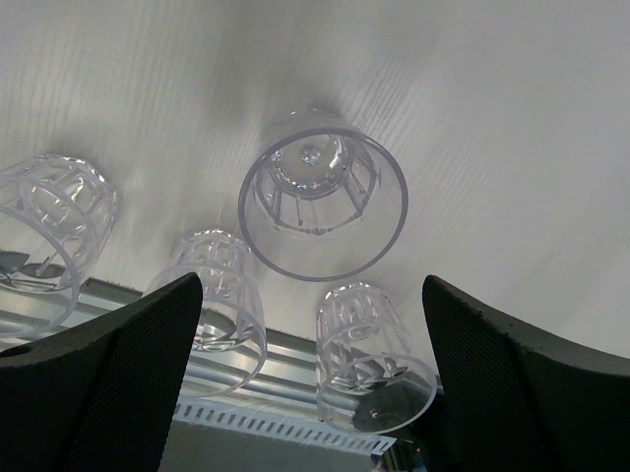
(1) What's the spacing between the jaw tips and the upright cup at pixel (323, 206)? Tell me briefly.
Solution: Looks like 14.1 cm.
